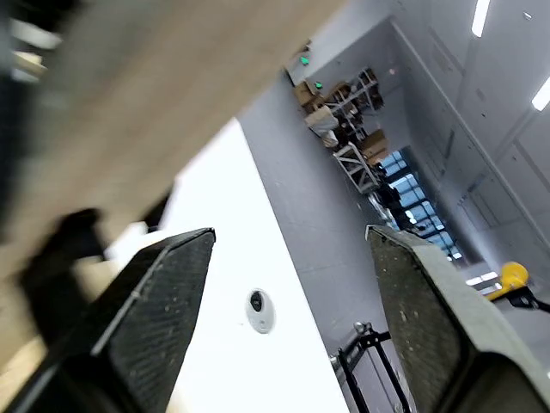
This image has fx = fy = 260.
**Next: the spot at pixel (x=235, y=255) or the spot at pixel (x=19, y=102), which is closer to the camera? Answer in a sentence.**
Comparing how far the spot at pixel (x=235, y=255) and the spot at pixel (x=19, y=102) are from the camera, the nearer is the spot at pixel (x=19, y=102).

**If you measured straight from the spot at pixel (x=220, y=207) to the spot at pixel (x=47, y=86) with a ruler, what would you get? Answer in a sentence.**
As the crow flies, the spot at pixel (x=220, y=207) to the spot at pixel (x=47, y=86) is 32.9 cm.

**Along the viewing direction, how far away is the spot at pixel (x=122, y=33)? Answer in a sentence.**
The spot at pixel (x=122, y=33) is at a depth of 4.3 cm.

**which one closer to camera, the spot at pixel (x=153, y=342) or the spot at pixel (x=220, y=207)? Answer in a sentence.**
Of the spot at pixel (x=153, y=342) and the spot at pixel (x=220, y=207), the one in front from the camera's view is the spot at pixel (x=153, y=342).

